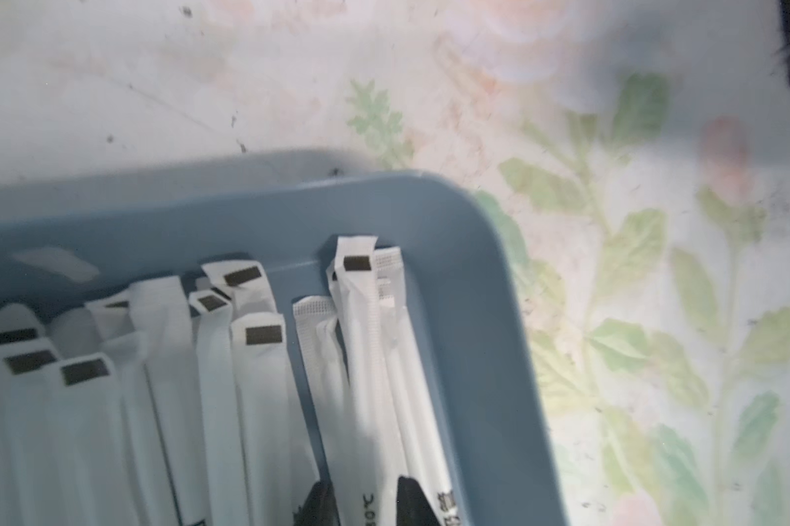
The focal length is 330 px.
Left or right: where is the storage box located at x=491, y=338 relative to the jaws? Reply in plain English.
Right for the storage box located at x=491, y=338.
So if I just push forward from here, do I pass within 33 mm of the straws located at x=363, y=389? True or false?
true
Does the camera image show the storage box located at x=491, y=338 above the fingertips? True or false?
True.
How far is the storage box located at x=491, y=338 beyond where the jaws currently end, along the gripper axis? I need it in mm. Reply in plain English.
Close to 20 mm.
